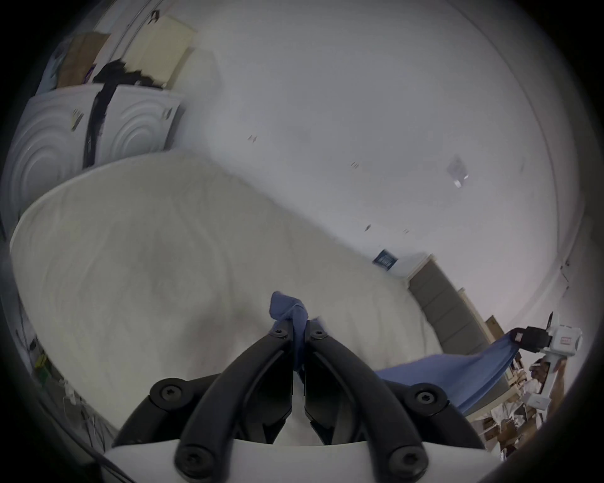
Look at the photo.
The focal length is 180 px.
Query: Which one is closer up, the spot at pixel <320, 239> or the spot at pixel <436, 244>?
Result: the spot at pixel <320, 239>
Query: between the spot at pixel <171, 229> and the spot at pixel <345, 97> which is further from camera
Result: the spot at pixel <345, 97>
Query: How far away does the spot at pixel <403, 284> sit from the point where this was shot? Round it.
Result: about 127 centimetres
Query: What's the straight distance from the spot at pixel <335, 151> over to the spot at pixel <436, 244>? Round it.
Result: about 111 centimetres
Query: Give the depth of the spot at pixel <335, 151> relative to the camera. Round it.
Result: about 101 centimetres
